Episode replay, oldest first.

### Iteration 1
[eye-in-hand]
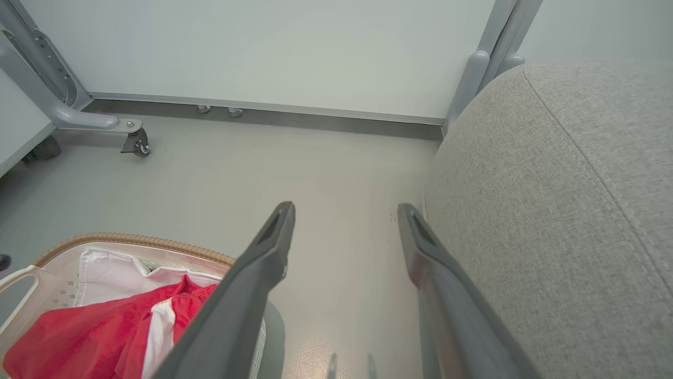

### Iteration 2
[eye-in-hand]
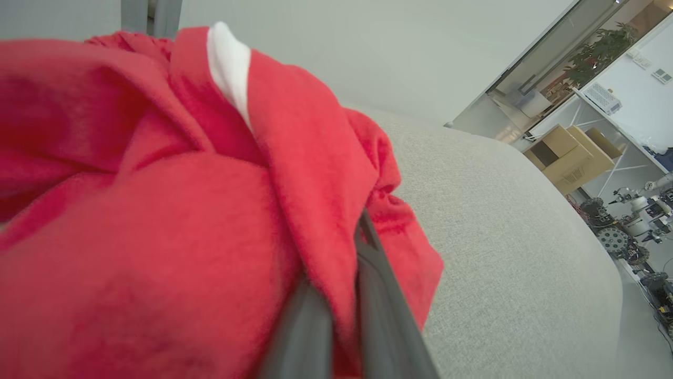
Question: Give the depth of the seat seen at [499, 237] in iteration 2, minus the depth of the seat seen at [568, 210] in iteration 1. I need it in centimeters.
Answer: 16.2

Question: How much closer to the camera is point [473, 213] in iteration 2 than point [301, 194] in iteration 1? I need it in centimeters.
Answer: 21.9

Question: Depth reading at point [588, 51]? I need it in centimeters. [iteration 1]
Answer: 45.9

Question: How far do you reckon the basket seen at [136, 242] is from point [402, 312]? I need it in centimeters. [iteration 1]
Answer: 38.8

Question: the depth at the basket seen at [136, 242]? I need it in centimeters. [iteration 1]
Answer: 31.9

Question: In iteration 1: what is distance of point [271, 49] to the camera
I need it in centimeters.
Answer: 52.5

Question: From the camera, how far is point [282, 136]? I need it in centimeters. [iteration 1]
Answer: 66.9

